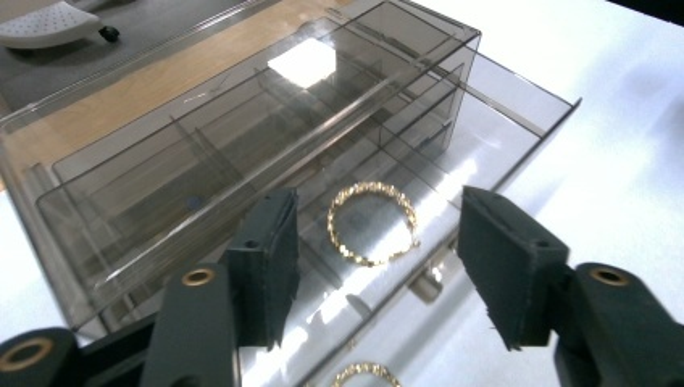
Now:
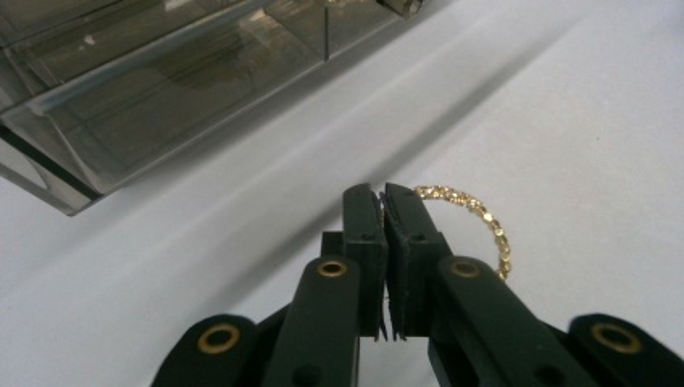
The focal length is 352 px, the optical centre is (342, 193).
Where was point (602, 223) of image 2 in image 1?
out of view
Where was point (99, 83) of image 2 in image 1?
on the gripper
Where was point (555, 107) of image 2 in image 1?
hidden
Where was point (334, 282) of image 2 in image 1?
on the gripper
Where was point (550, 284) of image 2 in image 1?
out of view
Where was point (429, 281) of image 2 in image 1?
on the gripper
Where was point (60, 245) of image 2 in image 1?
out of view
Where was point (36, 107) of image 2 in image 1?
on the gripper
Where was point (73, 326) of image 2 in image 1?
out of view
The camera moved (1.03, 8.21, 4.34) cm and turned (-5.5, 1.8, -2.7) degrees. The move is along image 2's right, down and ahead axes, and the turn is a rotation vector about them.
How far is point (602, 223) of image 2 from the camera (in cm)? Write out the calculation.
Same point in image 1: out of view, so can't triangulate
Estimated depth ≈ 15.8 cm
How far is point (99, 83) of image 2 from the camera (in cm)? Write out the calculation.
Same point in image 1: it moves with the camera, so can't triangulate
Estimated depth ≈ 6.2 cm
